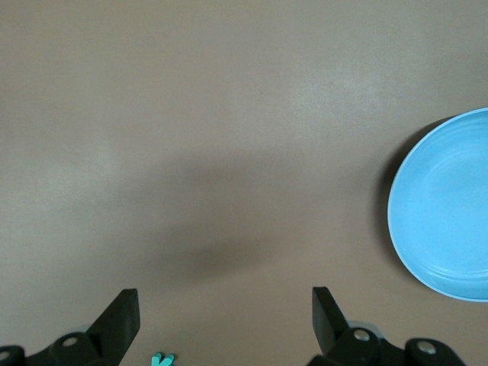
The axial distance from the jaws to the glossy sky-blue round plate located at (446, 206) is 15 cm.
The glossy sky-blue round plate located at (446, 206) is positioned to the gripper's right.
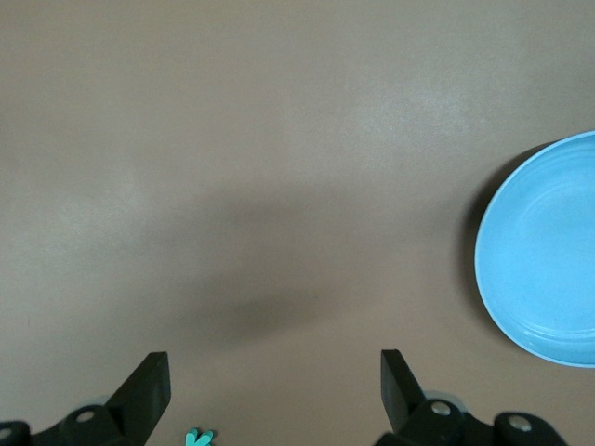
The axial distance from the jaws to the round sky-blue plate located at (543, 250) is 15 cm.
The round sky-blue plate located at (543, 250) is positioned to the gripper's right.
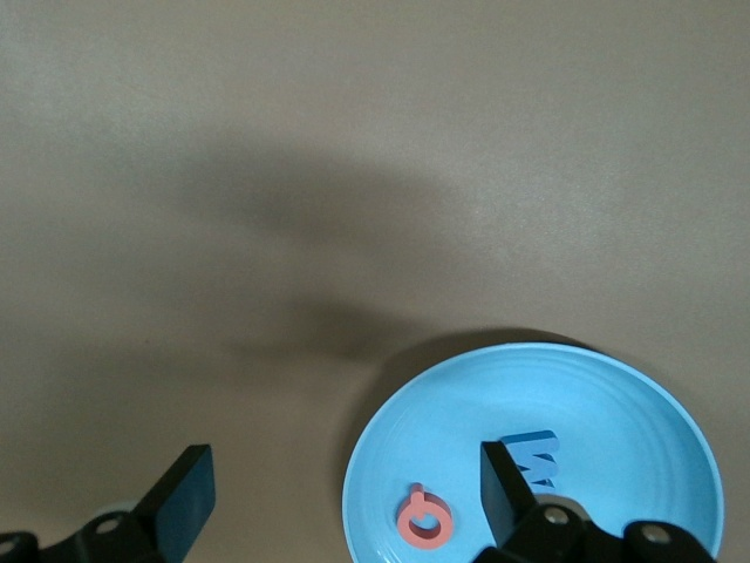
The axial distance from the jaws to the smooth round blue plate located at (611, 387) is 7 cm.
The smooth round blue plate located at (611, 387) is positioned to the gripper's right.
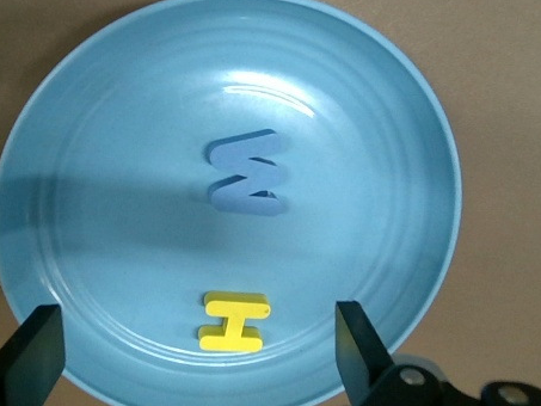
The axial distance from the jaws to the blue plate located at (110, 209) is 4 cm.
The blue plate located at (110, 209) is positioned to the gripper's left.
